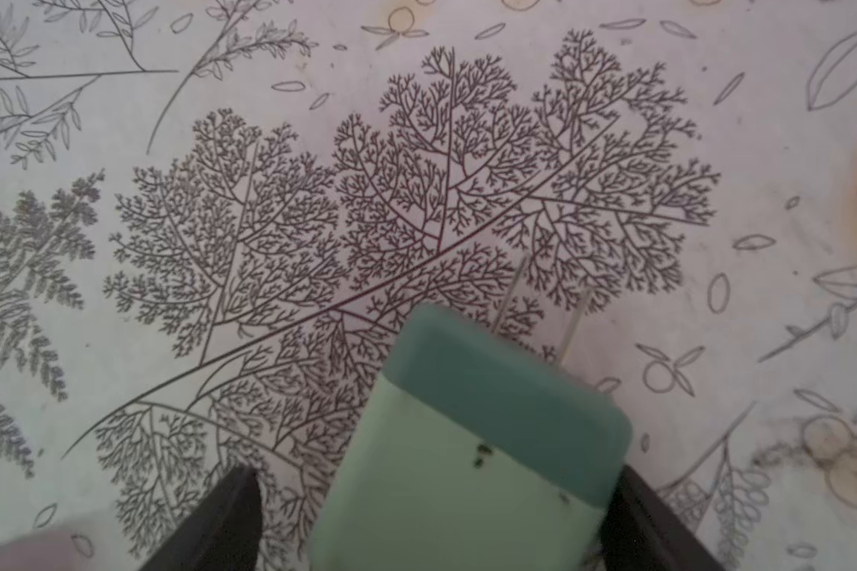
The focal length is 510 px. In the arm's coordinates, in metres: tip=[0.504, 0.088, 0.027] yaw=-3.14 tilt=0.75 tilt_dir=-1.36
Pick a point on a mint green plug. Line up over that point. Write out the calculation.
Mint green plug: at (466, 474)
Spot straight below the gripper: (434, 501)
Gap right in the image ~ 0.008 m
Gap up in the image ~ 0.007 m
Image right, in the arm's axes = (cos(yaw), sin(yaw)) = (cos(-3.14), sin(-3.14)) = (-1.000, -0.002)
Image up, in the arm's axes = (-sin(yaw), cos(yaw)) = (0.002, -1.000)
Move = gap right * image right + gap up * image up = 0.008 * (-1.000, -0.002) + 0.007 * (0.002, -1.000) = (-0.008, -0.007) m
Target = tip + move = (0.504, 0.088) + (-0.008, -0.007) = (0.496, 0.081) m
Distance to move = sqrt((-0.008)**2 + (-0.007)**2) = 0.011 m
Lined up before moving (within 0.02 m)? 0.011 < 0.02, so yes
